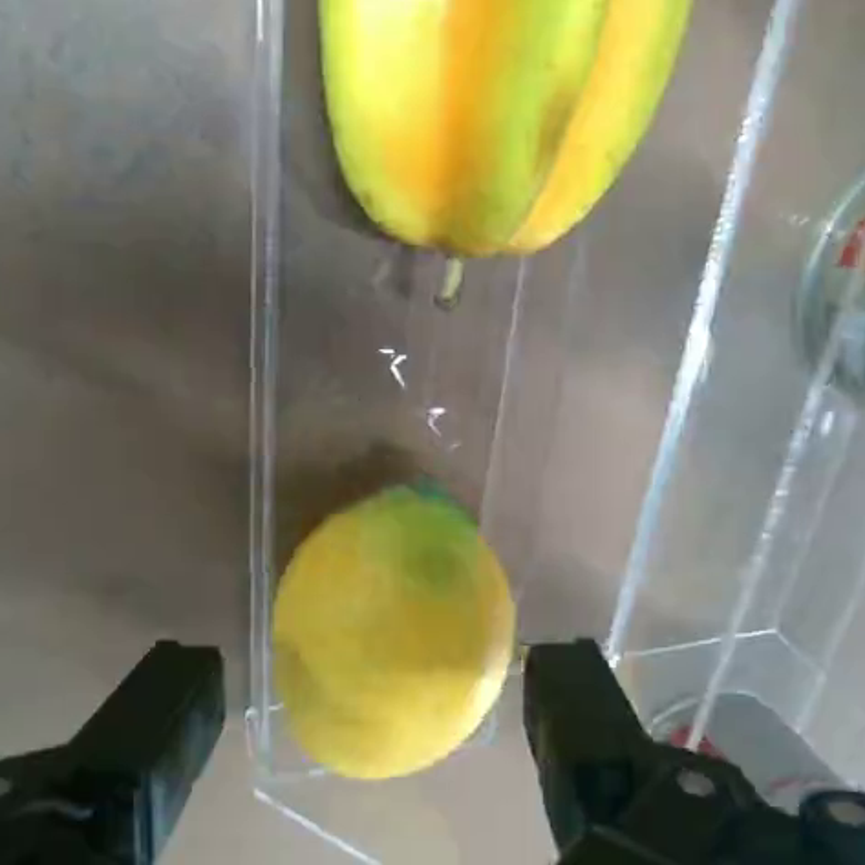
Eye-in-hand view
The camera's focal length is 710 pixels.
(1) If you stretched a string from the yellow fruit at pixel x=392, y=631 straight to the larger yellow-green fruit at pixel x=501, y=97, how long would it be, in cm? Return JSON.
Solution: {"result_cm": 11.0}
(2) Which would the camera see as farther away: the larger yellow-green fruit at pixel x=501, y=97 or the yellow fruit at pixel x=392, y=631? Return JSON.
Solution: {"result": "yellow fruit"}
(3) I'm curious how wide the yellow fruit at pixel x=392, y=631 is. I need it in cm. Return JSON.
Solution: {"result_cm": 6.2}
